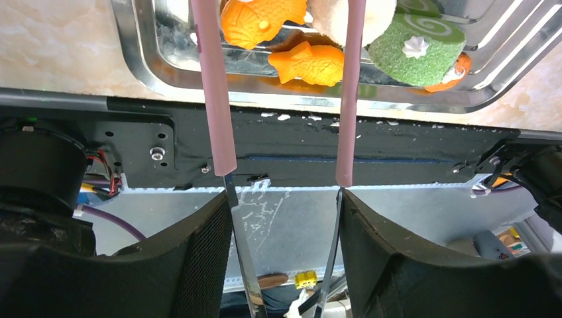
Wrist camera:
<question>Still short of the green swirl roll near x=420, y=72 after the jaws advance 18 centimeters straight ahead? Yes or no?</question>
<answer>No.</answer>
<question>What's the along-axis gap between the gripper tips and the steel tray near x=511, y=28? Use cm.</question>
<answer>Approximately 15.8 centimeters.</answer>
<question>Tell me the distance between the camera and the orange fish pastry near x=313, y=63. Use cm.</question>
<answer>Approximately 21.0 centimeters.</answer>
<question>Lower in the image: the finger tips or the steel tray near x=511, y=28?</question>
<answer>The finger tips.</answer>
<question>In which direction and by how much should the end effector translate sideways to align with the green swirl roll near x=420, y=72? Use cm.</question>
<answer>9.3 centimeters right.</answer>
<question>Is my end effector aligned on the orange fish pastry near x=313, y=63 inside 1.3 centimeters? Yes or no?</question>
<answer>No.</answer>
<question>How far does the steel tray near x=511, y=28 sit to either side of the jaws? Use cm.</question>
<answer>19.1 centimeters right.</answer>
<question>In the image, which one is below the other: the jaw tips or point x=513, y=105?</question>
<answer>The jaw tips.</answer>
